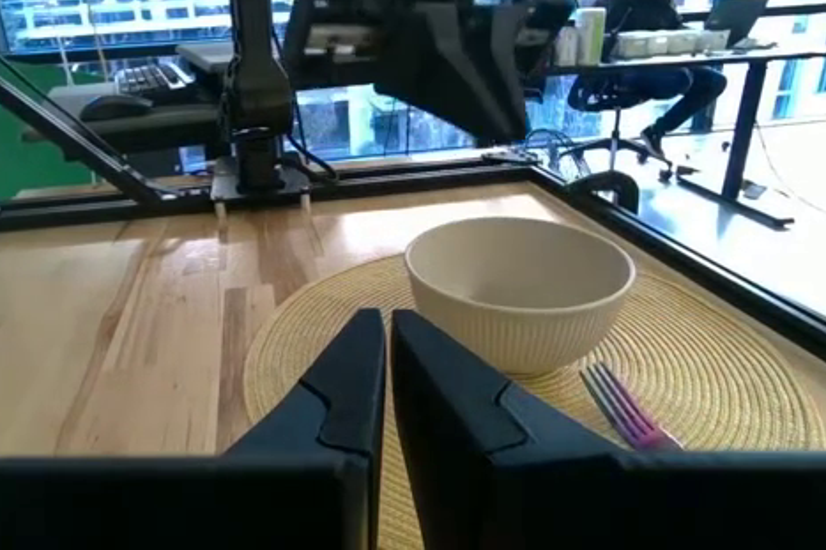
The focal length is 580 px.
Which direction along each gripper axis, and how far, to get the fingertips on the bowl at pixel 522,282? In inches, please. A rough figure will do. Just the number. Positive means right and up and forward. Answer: (5, -5, 11)
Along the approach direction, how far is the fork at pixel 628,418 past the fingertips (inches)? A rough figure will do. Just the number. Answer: 7
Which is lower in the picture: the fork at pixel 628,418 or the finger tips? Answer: the fork at pixel 628,418
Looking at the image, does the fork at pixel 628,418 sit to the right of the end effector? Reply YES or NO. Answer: YES
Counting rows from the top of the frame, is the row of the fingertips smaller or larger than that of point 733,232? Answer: larger
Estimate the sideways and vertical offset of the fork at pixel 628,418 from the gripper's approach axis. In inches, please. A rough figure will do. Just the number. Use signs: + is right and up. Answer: (6, -6)
